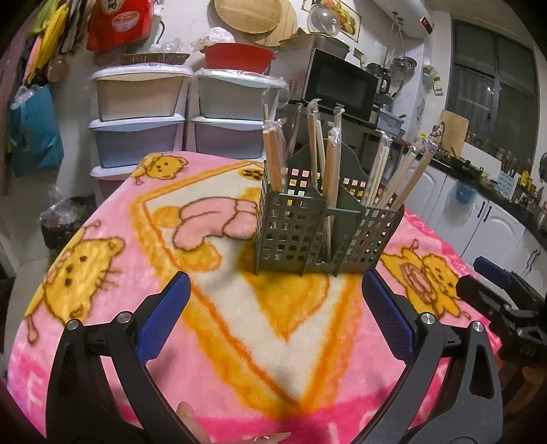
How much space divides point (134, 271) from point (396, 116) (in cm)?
170.2

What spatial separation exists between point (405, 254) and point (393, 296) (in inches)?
13.16

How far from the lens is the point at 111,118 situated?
1.548ft

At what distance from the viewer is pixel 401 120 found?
129.8 cm

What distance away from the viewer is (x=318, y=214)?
0.222 metres

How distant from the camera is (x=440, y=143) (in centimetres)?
140.3

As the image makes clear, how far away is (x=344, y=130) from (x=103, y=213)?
5.424 feet

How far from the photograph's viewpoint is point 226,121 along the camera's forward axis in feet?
2.161

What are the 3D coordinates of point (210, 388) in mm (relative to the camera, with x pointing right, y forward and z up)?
(-50, 122, -137)

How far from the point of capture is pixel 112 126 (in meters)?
0.459

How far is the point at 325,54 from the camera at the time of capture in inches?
26.48

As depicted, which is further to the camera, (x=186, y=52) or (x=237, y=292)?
(x=186, y=52)

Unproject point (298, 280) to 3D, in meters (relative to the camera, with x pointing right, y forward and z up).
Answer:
(0.032, 0.252, -0.078)

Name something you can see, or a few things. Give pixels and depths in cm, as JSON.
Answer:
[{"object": "green caddy", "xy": [325, 232], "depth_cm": 26.0}]

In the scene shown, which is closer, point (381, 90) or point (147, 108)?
point (147, 108)

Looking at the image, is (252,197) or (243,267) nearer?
(243,267)

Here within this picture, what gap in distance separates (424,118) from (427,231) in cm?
193.0

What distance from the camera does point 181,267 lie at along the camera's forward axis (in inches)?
9.17
